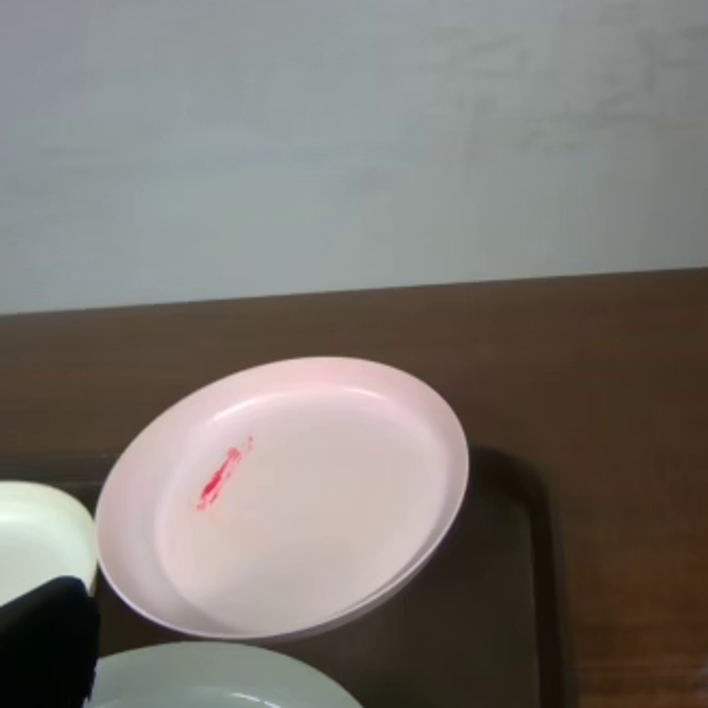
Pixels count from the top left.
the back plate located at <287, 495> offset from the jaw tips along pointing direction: 23.7 cm
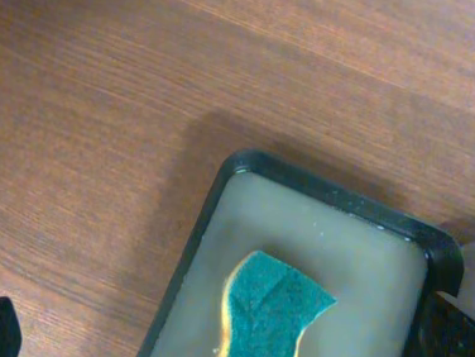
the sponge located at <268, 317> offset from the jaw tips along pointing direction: 13.8 cm
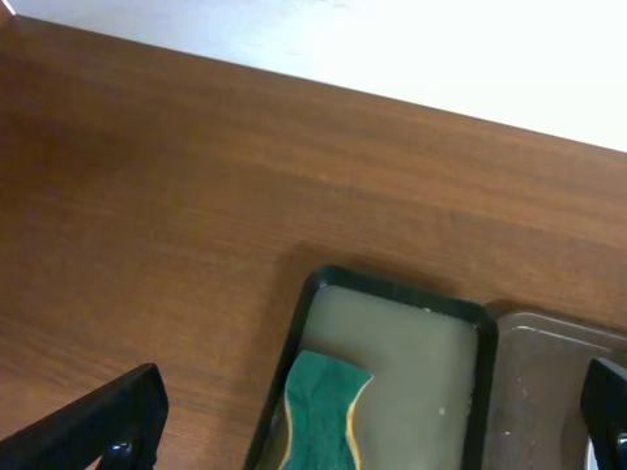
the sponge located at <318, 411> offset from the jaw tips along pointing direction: 18.7 cm
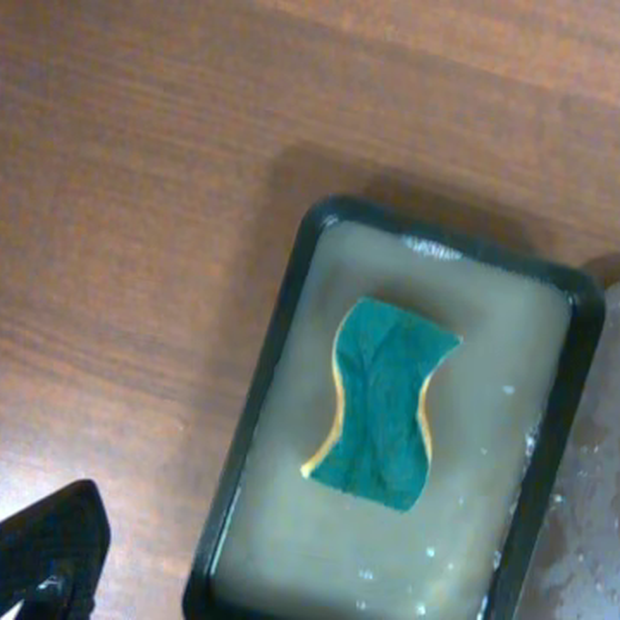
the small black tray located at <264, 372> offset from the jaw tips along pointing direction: 23.2 cm
